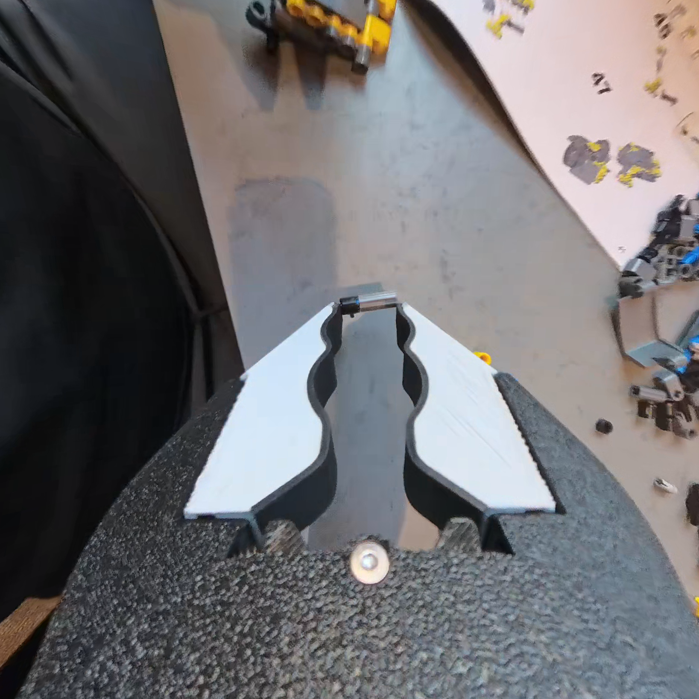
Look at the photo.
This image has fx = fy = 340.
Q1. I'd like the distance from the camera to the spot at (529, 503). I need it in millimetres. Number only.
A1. 62

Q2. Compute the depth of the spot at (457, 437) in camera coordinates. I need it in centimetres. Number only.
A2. 7.6

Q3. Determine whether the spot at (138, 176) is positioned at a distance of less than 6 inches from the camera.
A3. Nope

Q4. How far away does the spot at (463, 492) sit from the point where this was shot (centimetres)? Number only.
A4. 6.5

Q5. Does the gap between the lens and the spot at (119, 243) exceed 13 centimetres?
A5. Yep

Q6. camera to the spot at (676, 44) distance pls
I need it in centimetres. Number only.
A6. 16.5

